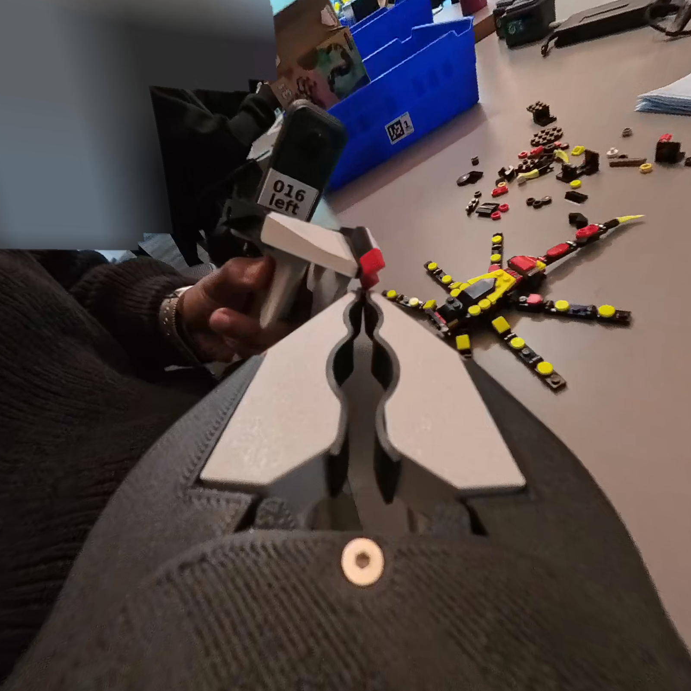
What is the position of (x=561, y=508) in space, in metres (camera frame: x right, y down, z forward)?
(0.038, 0.028, 0.060)

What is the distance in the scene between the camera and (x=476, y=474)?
6.6 cm

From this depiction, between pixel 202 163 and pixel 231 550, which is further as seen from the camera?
pixel 202 163

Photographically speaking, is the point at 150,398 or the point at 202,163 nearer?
the point at 150,398

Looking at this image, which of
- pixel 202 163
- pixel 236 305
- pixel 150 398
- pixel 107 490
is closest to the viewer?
pixel 107 490

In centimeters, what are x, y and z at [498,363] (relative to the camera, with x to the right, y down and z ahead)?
(10.0, 1.0, 22.0)

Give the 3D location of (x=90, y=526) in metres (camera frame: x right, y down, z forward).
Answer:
(-0.116, 0.082, 0.173)

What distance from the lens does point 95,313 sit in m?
0.304

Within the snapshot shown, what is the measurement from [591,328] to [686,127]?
22.8cm

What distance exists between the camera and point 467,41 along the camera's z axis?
1.412 ft

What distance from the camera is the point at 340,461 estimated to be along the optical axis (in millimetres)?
76

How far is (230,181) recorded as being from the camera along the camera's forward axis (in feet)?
3.258

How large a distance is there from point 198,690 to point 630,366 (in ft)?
0.726

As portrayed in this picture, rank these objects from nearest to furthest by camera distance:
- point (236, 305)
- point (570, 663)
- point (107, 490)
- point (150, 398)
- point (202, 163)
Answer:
point (570, 663) < point (107, 490) < point (236, 305) < point (150, 398) < point (202, 163)

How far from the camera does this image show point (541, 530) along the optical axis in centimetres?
5.8

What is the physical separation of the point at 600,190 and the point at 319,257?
0.272 metres

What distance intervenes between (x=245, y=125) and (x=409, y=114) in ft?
2.181

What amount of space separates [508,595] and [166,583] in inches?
1.83

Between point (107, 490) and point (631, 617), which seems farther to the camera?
point (107, 490)

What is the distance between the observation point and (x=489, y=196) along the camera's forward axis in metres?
0.335

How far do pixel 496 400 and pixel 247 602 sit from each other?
0.202 ft

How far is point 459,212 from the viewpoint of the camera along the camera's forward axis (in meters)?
0.341

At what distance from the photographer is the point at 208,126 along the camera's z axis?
90.2 cm
